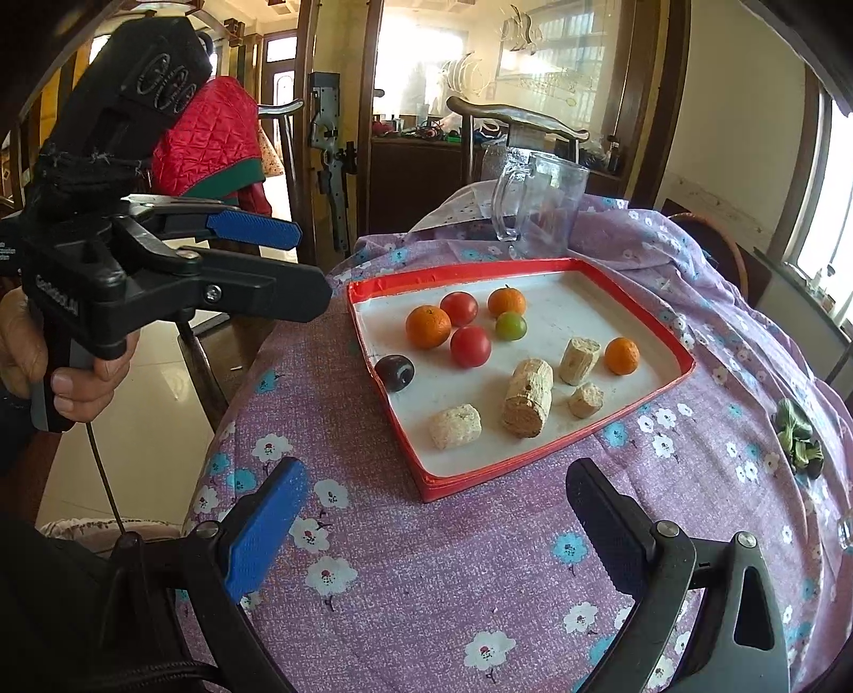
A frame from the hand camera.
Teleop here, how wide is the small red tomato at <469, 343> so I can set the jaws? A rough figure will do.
Somewhere near 3 centimetres.
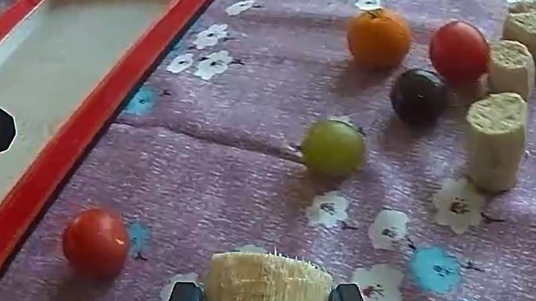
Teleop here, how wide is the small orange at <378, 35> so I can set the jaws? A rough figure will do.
Somewhere near 3 centimetres.
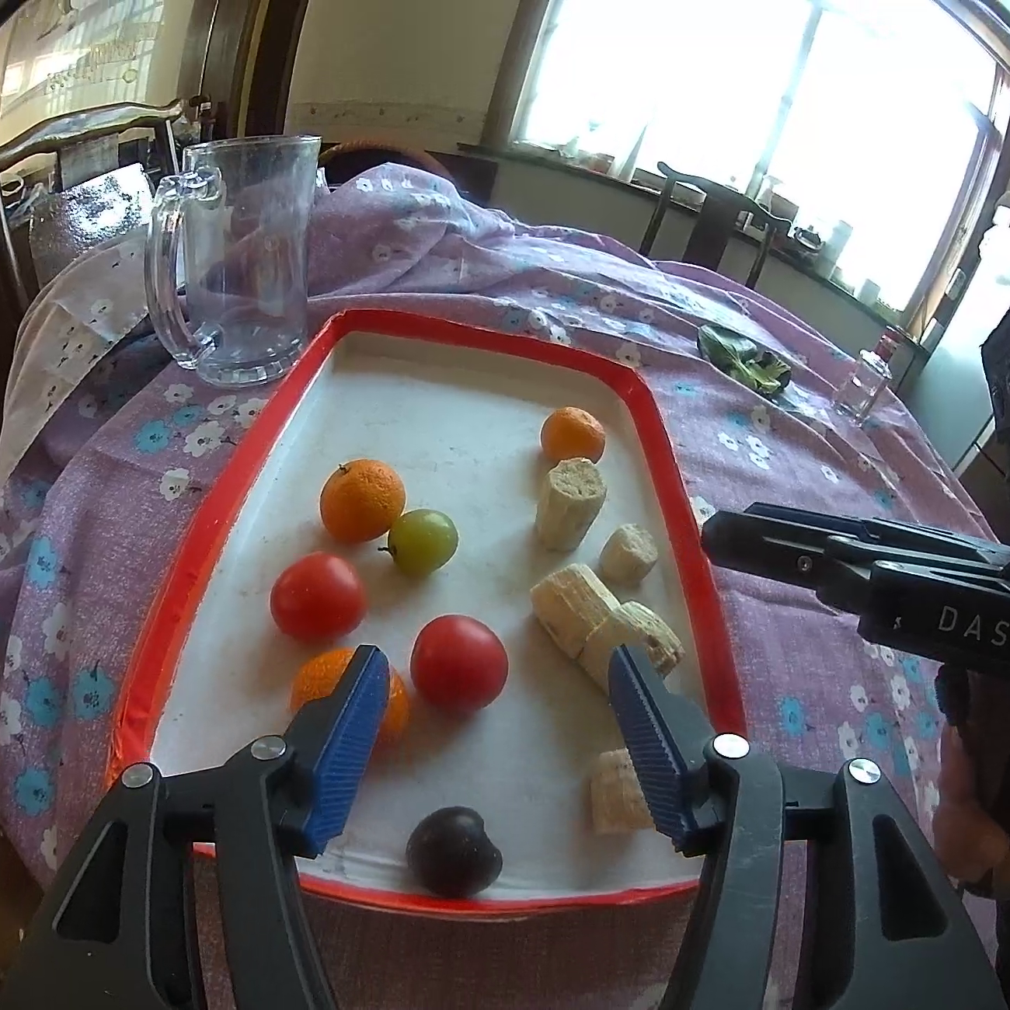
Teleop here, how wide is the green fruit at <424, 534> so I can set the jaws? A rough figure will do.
Somewhere near 3 centimetres.
